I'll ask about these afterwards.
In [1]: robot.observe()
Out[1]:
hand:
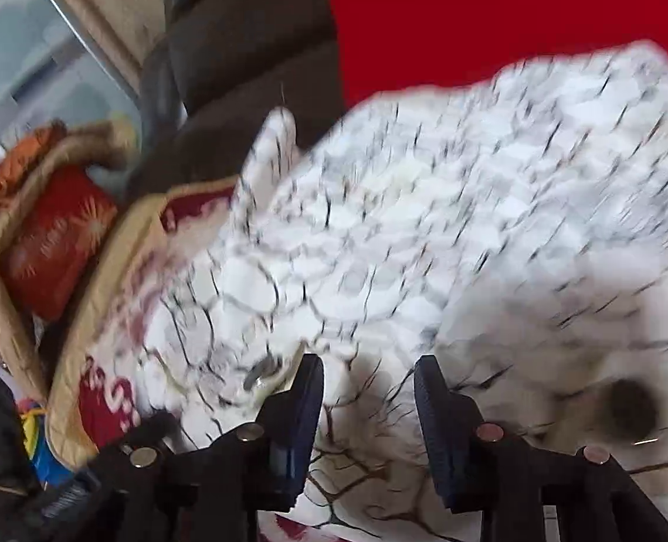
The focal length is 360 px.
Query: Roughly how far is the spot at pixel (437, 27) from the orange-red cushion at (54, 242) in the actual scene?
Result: 66.1 cm
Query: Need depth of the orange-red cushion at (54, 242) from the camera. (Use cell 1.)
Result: 49.1 cm
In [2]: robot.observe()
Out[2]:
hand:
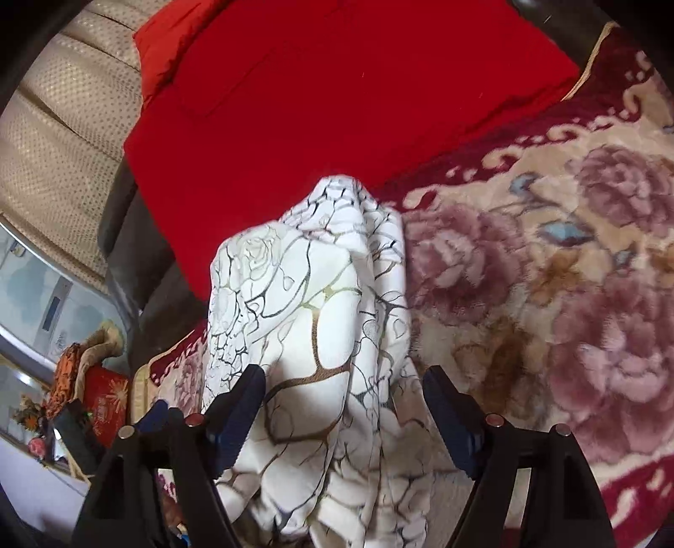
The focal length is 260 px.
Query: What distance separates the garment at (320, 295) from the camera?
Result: 14.4 cm
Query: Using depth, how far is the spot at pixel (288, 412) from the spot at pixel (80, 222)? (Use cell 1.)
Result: 64.3 cm
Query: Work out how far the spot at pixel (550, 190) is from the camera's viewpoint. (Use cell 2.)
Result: 16.0 cm
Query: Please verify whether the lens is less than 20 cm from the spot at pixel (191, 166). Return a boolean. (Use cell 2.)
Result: False
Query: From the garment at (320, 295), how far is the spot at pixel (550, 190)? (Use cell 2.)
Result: 22.0 cm
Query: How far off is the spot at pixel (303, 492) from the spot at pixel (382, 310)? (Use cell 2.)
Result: 12.4 cm
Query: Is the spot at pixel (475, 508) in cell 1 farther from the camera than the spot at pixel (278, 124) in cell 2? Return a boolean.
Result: False
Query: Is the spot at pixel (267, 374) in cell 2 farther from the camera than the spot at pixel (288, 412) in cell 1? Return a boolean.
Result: True
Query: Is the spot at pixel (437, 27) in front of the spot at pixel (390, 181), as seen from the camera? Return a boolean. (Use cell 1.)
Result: False
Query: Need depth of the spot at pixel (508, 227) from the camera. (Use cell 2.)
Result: 17.7 cm
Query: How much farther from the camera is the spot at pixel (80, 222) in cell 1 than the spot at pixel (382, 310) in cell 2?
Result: 36.0 cm
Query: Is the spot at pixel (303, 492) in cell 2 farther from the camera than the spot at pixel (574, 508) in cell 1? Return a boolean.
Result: True
